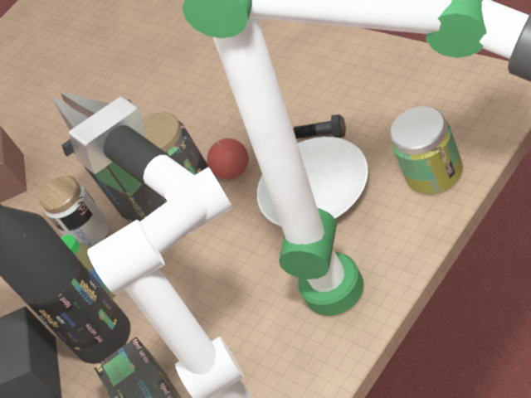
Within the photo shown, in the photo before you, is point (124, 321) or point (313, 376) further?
point (124, 321)

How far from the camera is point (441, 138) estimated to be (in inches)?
52.71

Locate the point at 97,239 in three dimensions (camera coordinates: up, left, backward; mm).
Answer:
(-61, 253, -1563)

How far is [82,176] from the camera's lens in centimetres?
169.0

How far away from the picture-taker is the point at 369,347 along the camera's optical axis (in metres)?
1.290

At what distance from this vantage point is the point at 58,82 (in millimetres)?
1875

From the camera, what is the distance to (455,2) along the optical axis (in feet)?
3.417

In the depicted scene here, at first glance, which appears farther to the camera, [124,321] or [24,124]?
[24,124]

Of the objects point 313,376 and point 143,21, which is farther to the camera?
point 143,21

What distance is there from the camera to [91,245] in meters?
1.566

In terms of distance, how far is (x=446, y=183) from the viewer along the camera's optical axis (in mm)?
1387

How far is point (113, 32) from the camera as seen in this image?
1.910 m

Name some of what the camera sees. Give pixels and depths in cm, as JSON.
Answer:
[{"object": "jar", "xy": [74, 211], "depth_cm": 151.2}]

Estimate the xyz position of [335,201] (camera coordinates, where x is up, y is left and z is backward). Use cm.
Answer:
(-0.3, -9.8, -145.5)

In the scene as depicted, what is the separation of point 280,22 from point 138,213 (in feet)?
1.486

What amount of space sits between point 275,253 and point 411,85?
0.336m

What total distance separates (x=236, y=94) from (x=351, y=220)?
0.421 m

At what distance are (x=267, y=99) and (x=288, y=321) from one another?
40.0cm
